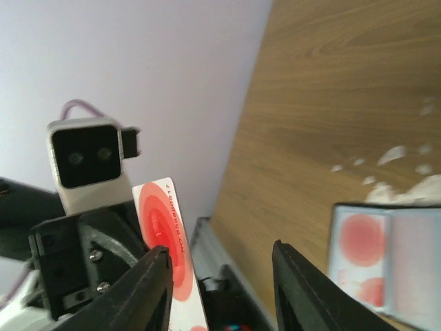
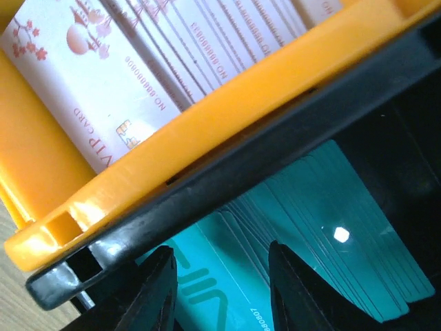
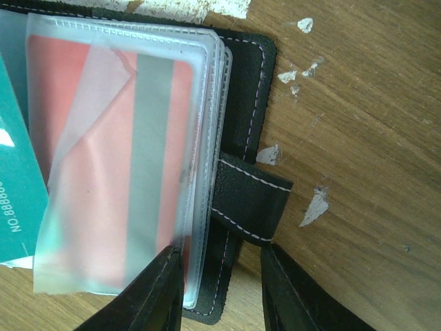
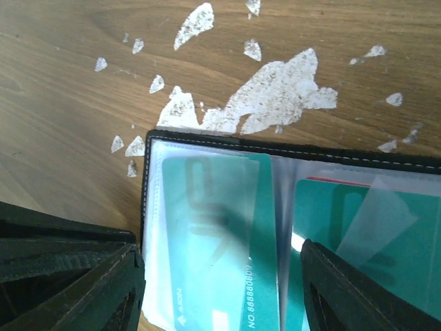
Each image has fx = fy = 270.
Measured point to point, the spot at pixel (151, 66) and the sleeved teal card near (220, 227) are 9 centimeters apart.
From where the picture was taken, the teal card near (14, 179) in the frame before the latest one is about 9 centimeters away.
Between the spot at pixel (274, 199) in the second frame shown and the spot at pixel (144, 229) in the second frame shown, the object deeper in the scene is the spot at pixel (274, 199) in the second frame shown.
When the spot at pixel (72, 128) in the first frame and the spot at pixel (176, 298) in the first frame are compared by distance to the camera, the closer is the spot at pixel (176, 298) in the first frame.
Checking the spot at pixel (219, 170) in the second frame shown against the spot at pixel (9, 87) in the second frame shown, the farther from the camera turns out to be the spot at pixel (9, 87) in the second frame shown.
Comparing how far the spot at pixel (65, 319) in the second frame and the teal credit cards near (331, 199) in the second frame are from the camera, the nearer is the teal credit cards near (331, 199) in the second frame.
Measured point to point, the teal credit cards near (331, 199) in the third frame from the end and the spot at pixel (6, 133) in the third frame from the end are 13 centimeters apart.
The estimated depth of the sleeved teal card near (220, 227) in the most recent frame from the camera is 12 centimeters.
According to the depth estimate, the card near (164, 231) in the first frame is 12 centimeters from the camera.
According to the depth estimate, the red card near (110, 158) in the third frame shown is 9 centimeters from the camera.
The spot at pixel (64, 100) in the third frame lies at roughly 9 centimeters from the camera.
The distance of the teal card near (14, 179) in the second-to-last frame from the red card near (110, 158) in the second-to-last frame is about 3 centimeters.
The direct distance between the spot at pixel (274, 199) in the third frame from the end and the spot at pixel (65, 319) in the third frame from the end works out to 14 centimeters.
